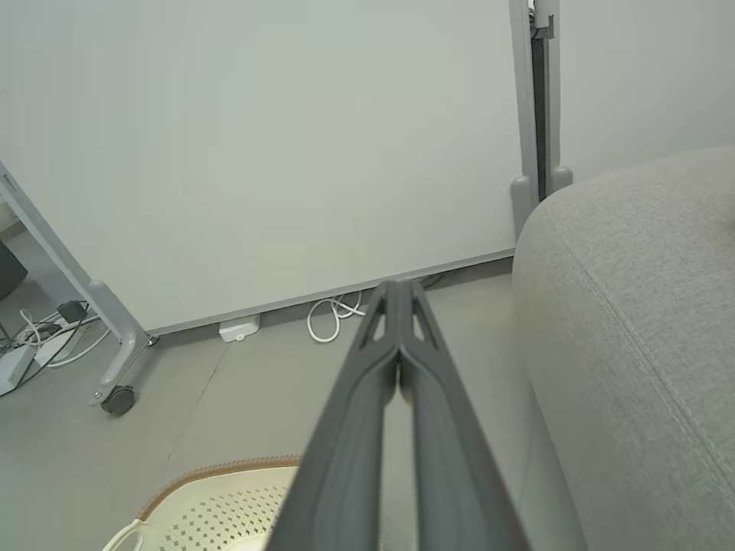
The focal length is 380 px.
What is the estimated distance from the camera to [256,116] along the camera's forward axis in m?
0.663

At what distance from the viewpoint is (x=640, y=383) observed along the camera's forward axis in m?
0.219

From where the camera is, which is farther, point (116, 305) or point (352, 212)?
point (116, 305)

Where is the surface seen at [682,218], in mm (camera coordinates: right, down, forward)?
(259, -47, 281)

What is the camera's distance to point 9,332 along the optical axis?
1.472 m

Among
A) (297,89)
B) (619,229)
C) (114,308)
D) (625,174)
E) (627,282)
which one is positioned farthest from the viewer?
(114,308)

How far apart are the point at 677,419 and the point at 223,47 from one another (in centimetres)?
72.9

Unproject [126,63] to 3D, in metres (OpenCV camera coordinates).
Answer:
(-0.393, -0.346, 0.627)

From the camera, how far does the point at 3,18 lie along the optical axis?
1.953 feet

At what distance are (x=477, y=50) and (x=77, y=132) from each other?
712 mm

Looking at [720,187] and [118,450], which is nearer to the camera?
[720,187]

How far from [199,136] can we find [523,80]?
22.52 inches

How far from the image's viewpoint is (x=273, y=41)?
23.46 inches

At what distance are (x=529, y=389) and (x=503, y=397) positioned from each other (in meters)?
0.045

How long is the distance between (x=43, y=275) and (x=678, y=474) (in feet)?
8.288

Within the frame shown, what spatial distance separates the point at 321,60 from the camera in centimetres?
60.7

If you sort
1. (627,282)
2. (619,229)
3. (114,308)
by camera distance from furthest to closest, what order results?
1. (114,308)
2. (619,229)
3. (627,282)

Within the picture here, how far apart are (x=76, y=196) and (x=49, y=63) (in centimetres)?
24.0

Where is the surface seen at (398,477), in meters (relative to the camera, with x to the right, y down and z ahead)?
(0.045, 0.295, 0.543)

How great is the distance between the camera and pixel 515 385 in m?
0.608

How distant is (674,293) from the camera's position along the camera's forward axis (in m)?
0.234

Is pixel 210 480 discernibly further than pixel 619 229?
Yes

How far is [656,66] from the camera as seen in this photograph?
567 millimetres
